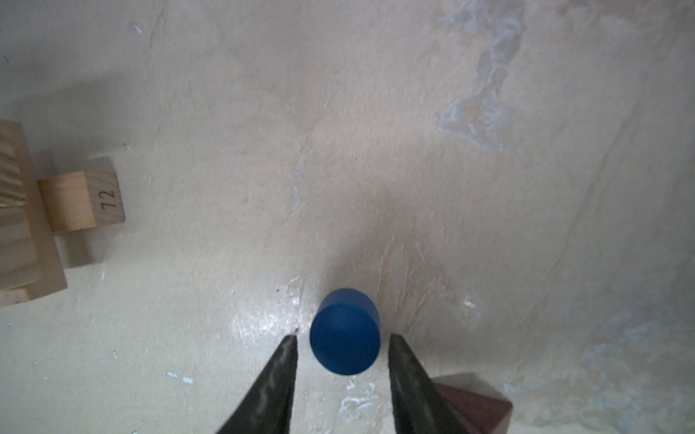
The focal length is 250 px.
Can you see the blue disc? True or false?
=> true
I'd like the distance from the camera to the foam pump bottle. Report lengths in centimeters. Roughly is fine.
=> I can't find the foam pump bottle in this picture.
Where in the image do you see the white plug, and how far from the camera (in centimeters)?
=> No white plug in view, so I can't say.
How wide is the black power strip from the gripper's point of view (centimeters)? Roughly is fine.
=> This photo doesn't show any black power strip.
